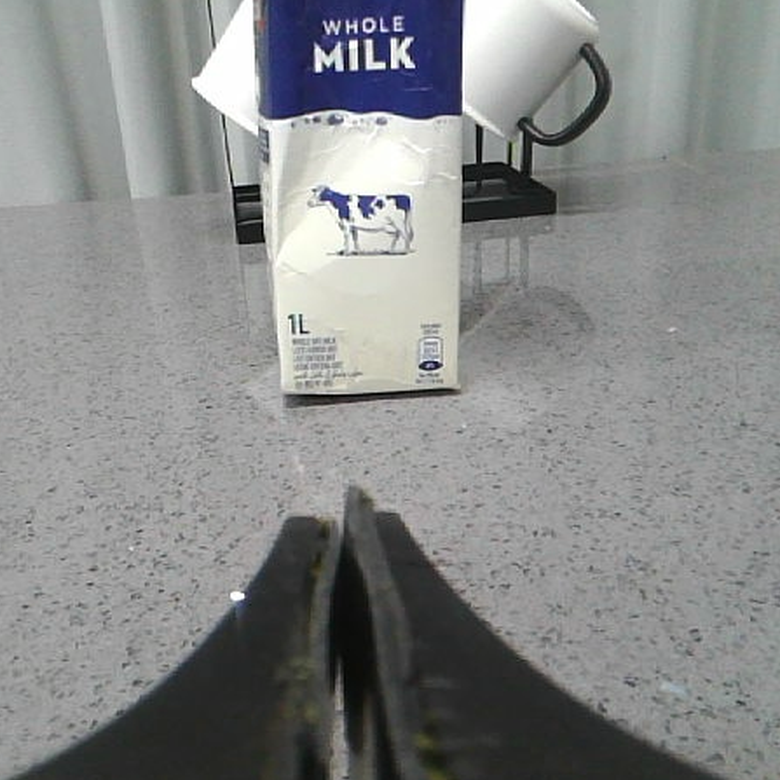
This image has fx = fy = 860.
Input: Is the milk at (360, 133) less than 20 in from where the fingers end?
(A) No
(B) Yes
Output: B
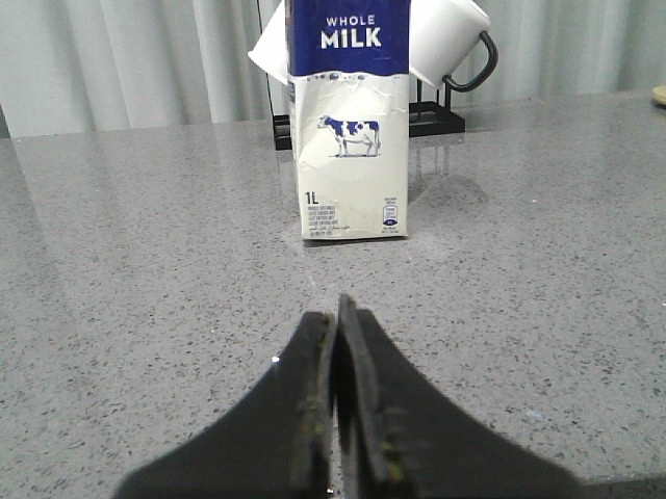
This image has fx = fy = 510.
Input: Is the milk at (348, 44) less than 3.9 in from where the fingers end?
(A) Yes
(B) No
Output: B
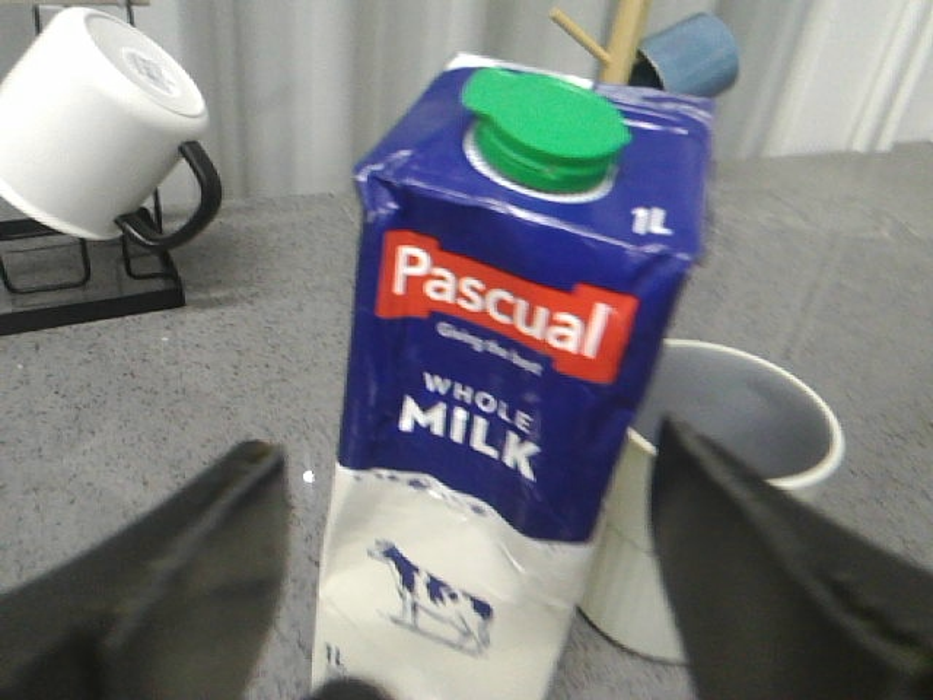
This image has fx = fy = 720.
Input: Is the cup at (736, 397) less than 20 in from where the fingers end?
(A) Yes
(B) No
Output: A
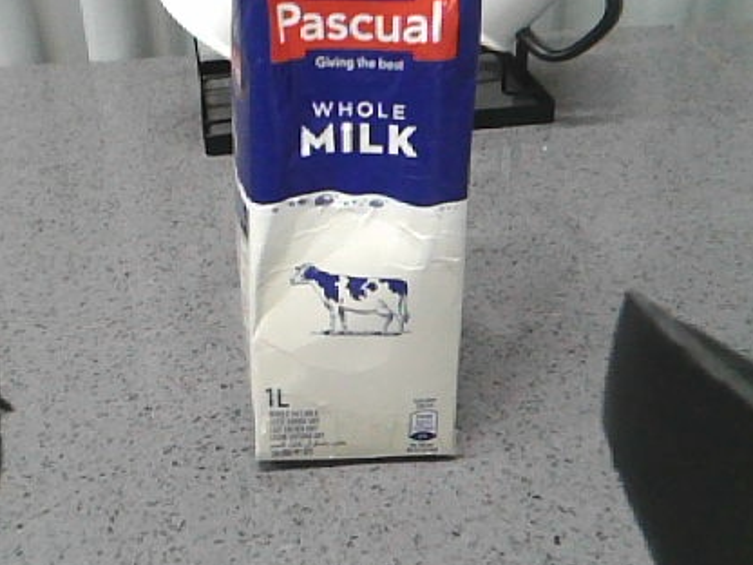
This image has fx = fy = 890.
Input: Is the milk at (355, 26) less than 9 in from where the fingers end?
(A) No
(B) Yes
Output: B
